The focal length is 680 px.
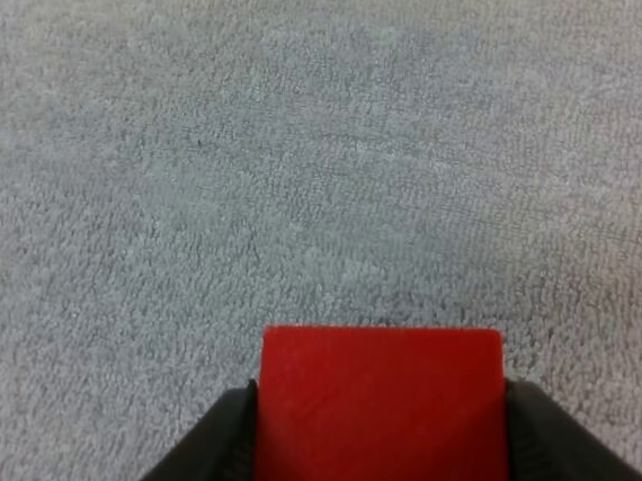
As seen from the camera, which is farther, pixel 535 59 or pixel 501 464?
pixel 535 59

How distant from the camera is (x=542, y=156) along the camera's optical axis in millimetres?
233

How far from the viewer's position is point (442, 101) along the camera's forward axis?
0.248m

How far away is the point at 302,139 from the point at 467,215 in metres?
0.066

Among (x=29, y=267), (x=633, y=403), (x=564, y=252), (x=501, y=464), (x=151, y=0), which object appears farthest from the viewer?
(x=151, y=0)

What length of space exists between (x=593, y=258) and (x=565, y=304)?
0.72 inches

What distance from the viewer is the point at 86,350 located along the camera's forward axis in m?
0.224

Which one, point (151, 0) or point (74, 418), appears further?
point (151, 0)

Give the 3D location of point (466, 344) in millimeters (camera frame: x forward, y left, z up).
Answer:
(106, -23, -16)

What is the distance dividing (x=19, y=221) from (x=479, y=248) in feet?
0.528

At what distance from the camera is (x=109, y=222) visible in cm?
24.4

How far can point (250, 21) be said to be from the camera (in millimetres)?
277

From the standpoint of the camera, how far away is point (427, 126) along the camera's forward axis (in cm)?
24.5

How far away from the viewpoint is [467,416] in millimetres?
102

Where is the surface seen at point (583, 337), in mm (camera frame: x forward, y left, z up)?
(205, -79, -29)

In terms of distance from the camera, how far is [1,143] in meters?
0.266

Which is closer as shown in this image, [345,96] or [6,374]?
[6,374]

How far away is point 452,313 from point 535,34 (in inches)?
4.57

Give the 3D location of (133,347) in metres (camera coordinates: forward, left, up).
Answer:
(0.222, 0.060, -0.034)

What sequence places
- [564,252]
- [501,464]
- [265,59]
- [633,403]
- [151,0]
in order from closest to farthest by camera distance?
[501,464], [633,403], [564,252], [265,59], [151,0]

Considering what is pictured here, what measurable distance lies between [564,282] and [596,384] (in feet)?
0.107

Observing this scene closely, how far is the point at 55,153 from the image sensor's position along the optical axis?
26.1 cm

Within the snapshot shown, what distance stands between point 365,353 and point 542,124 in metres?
0.159
